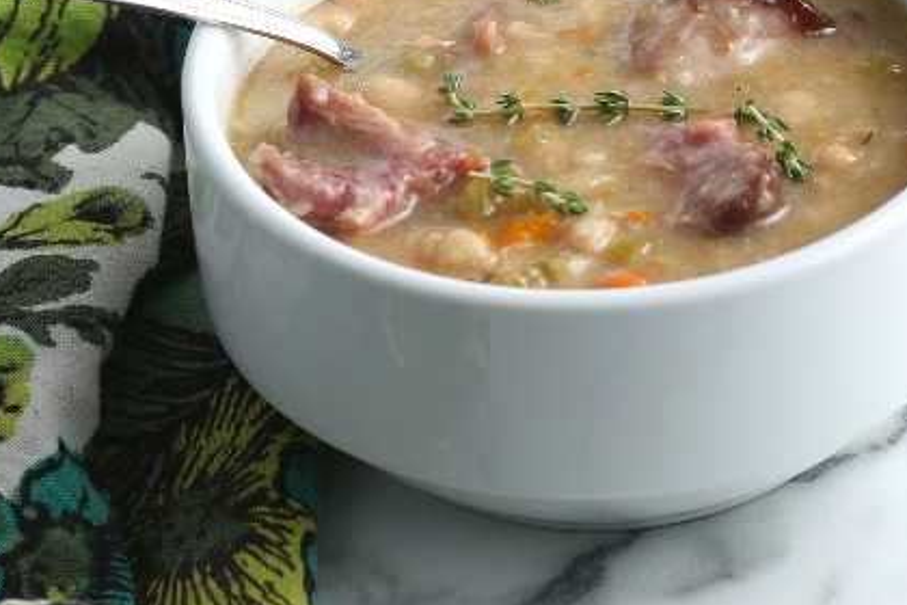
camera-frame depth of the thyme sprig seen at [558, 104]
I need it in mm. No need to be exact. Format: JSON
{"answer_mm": 612}
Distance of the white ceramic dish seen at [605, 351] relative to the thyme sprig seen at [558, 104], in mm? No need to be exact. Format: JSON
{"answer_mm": 60}
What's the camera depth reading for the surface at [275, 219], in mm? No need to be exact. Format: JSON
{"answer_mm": 578}
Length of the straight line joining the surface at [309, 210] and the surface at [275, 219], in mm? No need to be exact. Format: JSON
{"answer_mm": 13}
